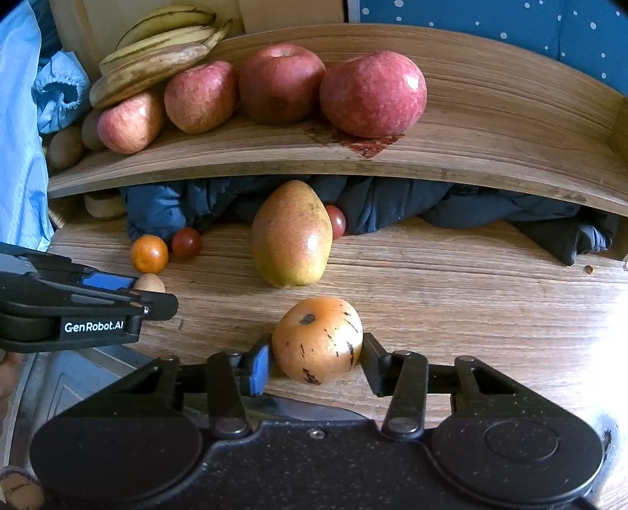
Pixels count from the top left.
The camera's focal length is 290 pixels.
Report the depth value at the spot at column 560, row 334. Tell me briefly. 15.2 cm or so.
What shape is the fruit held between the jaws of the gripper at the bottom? It is roughly round, like a ball.
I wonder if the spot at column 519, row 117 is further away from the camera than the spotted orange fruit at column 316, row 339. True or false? true
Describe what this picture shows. A black gripper holds a dark-marked orange fruit over a wooden surface, with another gripper at the left, more fruit around, and a curved wooden shelf of fruit behind.
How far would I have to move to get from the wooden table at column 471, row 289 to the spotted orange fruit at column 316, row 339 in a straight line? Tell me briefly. Looks like 12.4 cm.
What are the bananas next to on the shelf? The bananas are next to the red apple-like fruits.
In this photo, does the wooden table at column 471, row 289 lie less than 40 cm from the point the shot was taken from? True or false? true
